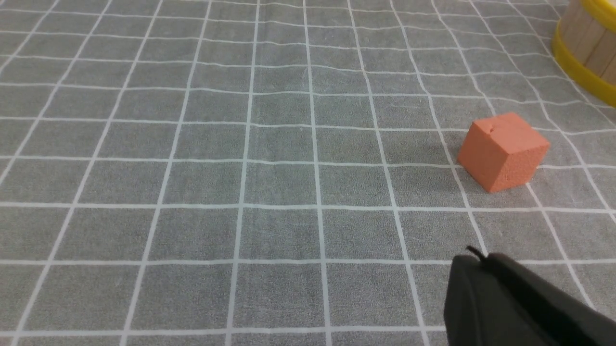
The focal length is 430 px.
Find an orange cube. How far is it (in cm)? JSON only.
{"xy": [503, 151], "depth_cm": 26.6}
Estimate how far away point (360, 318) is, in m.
0.22
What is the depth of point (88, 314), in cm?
20.7
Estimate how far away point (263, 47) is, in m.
0.40
